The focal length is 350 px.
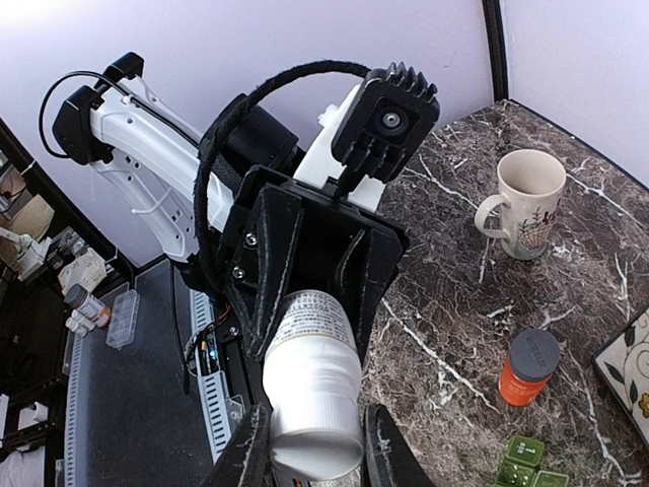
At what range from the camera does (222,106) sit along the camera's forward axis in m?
0.597

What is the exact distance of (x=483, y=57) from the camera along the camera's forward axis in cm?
68.3

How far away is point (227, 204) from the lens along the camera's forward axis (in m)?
0.290

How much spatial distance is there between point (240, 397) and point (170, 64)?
0.556 meters

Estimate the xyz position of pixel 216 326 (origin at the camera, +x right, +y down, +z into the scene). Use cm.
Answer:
(-16.7, 13.9, 56.2)

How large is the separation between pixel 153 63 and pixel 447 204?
0.568 metres

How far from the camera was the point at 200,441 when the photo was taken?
17.05 inches

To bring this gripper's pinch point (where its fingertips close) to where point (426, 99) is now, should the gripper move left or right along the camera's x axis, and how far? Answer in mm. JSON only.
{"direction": "right", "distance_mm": 47}

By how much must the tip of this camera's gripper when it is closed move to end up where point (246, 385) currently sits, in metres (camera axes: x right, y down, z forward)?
(-0.100, 0.154, 0.380)

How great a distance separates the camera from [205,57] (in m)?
0.527

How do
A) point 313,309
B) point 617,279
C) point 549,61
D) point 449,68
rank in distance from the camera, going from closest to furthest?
point 313,309
point 617,279
point 549,61
point 449,68

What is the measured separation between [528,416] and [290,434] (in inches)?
14.95

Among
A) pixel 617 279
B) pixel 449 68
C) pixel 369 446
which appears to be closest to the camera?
pixel 369 446

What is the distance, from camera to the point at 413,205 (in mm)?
592

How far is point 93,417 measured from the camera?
1.704ft

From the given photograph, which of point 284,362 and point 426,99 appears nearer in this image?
point 284,362

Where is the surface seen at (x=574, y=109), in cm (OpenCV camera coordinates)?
(53.3, -27.7, 53.9)

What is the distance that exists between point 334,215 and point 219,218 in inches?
6.21

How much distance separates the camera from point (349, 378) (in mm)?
98

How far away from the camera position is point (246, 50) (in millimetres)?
543

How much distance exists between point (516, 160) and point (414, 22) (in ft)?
1.296

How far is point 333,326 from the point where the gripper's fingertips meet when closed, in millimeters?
34

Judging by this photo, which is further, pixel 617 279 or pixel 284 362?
pixel 617 279

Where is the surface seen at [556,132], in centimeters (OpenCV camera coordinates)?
(50.3, -23.3, 57.9)

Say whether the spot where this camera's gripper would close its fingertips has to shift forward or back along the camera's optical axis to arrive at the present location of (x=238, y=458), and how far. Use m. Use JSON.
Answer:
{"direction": "back", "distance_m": 0.028}

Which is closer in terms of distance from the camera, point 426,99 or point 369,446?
point 369,446

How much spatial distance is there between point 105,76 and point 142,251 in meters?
0.529
